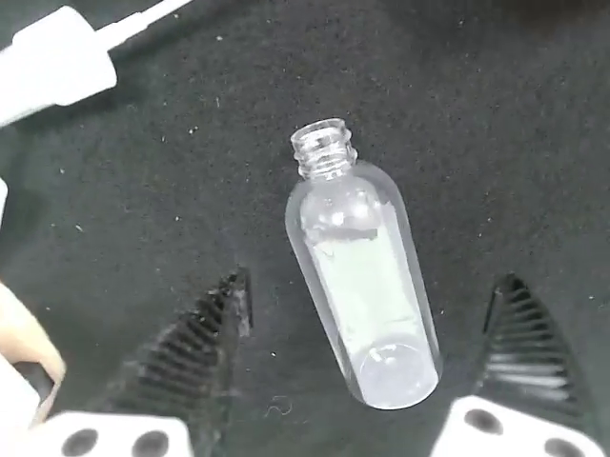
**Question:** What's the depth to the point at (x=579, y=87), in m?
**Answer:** Around 0.171 m

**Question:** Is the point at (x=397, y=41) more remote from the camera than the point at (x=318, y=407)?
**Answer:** No

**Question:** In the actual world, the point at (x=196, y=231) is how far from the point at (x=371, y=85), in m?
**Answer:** Around 0.086 m

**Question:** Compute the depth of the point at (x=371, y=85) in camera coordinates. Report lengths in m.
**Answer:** Around 0.158 m

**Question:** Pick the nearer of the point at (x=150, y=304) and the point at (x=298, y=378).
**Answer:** The point at (x=150, y=304)

